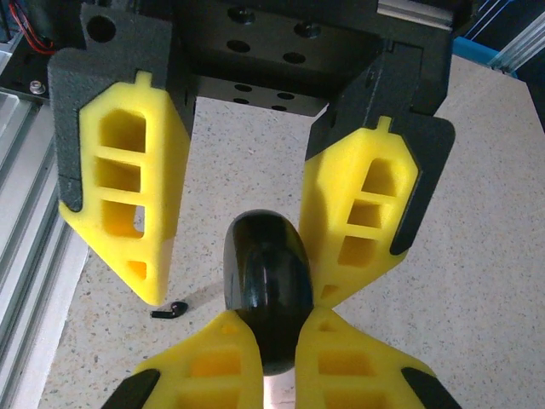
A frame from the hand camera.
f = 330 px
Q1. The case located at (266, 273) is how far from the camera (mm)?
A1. 85 mm

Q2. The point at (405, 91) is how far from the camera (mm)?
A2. 83 mm

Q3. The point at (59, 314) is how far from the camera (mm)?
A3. 274 mm

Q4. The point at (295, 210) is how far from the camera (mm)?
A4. 385 mm

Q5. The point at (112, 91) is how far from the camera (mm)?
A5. 76 mm

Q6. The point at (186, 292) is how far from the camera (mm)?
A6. 311 mm

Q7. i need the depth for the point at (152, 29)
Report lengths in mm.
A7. 73 mm

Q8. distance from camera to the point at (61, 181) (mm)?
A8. 83 mm

